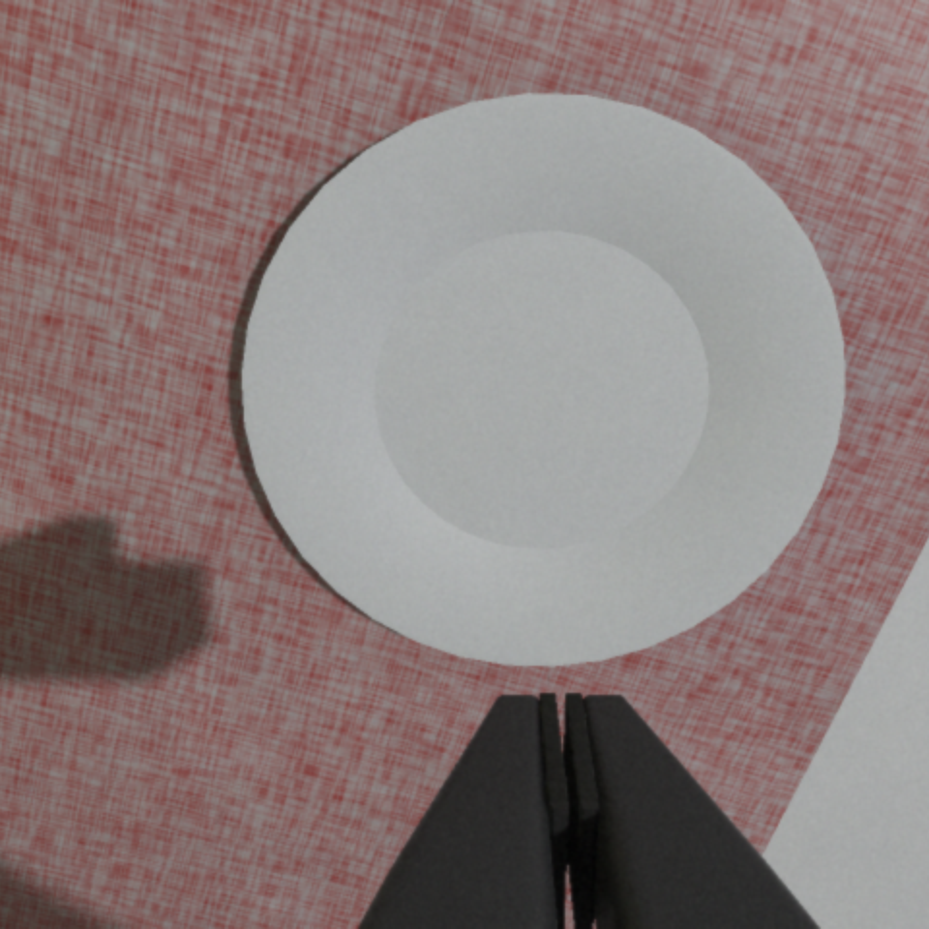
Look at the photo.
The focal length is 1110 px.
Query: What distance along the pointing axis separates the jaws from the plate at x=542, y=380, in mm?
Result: 260 mm
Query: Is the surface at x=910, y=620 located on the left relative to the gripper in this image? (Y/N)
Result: N
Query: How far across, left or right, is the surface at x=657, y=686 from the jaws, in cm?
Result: 6 cm to the right
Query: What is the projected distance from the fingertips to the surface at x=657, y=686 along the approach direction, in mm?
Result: 265 mm
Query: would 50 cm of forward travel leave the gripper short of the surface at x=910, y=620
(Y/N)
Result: N
